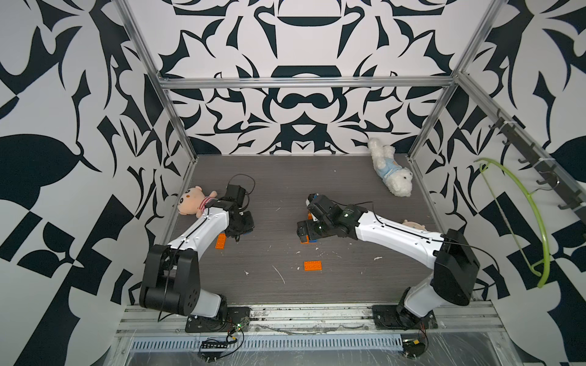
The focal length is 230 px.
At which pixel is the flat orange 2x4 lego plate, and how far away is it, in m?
(309, 265), 0.860 m
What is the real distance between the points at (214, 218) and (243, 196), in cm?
18.6
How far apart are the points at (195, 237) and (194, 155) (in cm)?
86.2
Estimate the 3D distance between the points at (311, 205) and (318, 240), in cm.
33.0
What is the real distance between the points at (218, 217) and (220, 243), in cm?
38.2
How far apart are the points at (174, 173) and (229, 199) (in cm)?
55.3
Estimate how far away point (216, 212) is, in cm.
59.5
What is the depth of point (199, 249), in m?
0.484
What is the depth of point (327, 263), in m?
0.875
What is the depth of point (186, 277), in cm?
42.8
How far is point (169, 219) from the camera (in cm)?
104.6
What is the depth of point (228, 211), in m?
0.625
